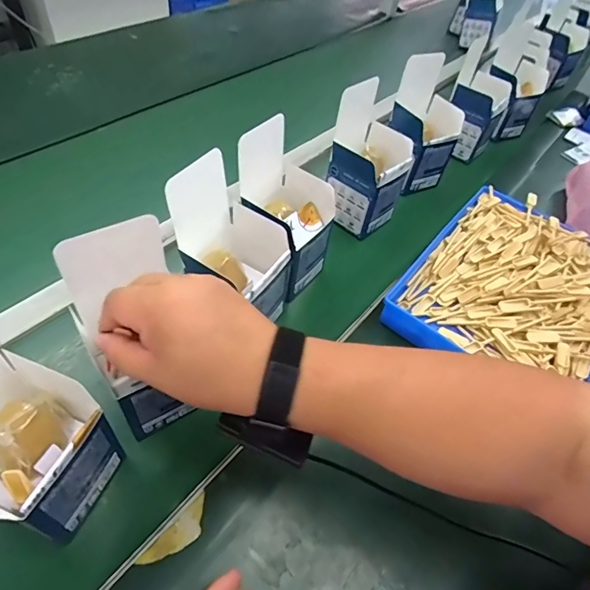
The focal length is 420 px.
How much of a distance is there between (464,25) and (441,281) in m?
0.907

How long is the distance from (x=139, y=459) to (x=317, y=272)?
29.2cm

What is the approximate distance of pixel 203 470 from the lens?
17.11 inches

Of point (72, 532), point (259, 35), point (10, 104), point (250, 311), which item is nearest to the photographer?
point (250, 311)

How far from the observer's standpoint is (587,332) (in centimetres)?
49.2

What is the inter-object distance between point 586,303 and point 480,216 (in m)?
0.174

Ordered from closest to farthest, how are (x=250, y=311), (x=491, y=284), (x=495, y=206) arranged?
(x=250, y=311)
(x=491, y=284)
(x=495, y=206)

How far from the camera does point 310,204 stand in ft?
1.641

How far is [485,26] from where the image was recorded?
1.038 m

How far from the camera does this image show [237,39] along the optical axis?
1042 mm

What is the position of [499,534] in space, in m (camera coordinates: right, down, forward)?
(0.170, 0.199, 0.349)

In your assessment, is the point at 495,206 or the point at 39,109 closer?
the point at 495,206

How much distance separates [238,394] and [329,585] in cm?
19.9

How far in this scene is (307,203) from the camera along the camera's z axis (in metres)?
0.500

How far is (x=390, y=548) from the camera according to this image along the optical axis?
0.360 metres

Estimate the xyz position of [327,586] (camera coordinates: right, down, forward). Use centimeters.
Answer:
(2.7, 23.7, 34.1)

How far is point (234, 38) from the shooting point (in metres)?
1.038

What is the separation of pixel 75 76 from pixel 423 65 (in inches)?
24.50

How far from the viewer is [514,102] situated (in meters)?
0.785

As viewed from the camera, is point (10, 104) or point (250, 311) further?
point (10, 104)

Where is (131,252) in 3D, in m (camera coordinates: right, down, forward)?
(-0.128, -0.033, 0.330)

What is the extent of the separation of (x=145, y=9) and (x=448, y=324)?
6.859 ft

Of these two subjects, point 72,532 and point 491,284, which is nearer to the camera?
point 72,532
